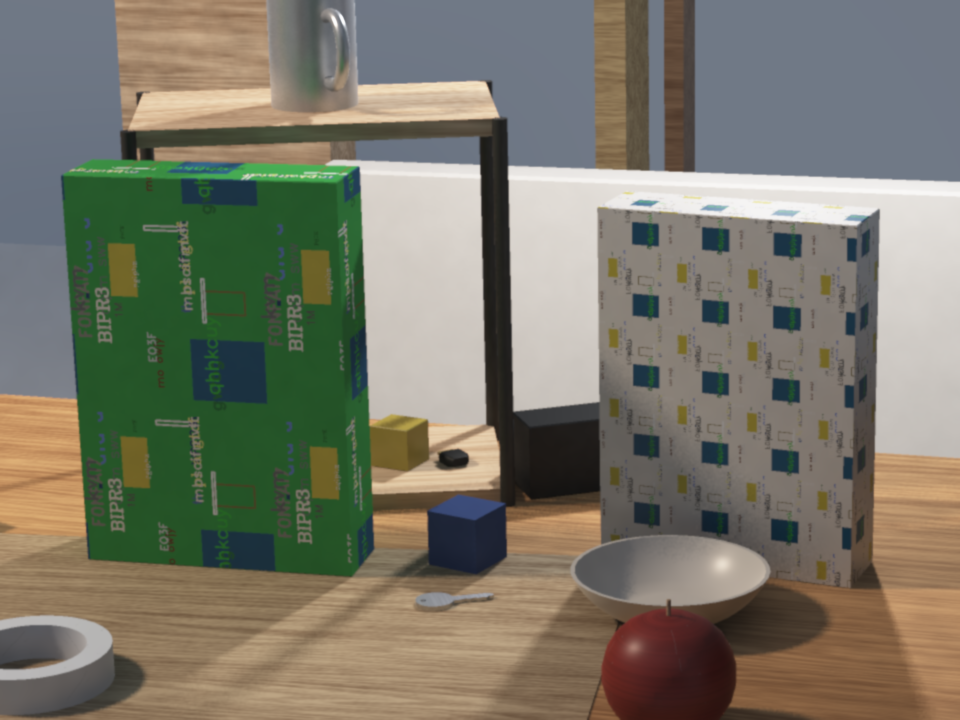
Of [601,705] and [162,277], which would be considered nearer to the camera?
[601,705]

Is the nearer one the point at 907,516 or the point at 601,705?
the point at 601,705

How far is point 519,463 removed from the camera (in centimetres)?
196.7

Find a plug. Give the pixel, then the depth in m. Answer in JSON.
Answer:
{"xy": [453, 457], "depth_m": 1.986}

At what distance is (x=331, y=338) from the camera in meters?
1.746

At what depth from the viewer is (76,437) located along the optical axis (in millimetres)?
2136

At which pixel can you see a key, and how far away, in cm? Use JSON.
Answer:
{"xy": [446, 600], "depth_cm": 173.6}

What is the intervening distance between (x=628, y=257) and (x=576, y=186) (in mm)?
1230

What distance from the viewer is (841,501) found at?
1736 mm

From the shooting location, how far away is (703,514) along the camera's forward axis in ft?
5.849

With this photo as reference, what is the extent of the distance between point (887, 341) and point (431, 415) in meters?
0.580

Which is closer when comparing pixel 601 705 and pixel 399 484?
pixel 601 705

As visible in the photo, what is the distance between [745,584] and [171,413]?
42.9cm

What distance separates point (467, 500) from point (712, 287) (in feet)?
0.809

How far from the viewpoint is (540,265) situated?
3.017m

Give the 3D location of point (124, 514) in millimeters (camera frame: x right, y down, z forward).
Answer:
(-261, 113, 1823)

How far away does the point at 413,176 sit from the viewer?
3034 millimetres

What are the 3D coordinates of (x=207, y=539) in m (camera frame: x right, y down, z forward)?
(-0.199, 0.131, 1.813)

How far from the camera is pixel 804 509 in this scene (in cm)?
174.9
